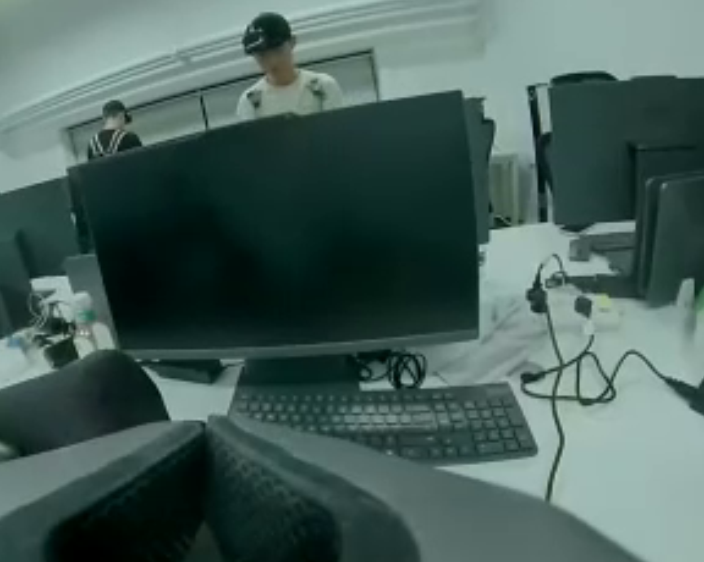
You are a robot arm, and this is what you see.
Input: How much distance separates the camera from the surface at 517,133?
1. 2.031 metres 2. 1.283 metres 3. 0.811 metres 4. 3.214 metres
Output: 4.
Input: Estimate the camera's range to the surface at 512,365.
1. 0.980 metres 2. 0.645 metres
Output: 2.
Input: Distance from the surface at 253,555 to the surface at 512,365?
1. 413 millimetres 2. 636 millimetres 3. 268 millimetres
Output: 2.
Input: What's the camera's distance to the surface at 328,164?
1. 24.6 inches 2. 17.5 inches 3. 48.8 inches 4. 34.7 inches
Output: 2.
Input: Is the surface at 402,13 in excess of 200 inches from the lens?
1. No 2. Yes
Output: 1.
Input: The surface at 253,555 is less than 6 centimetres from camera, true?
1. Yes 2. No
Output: 2.
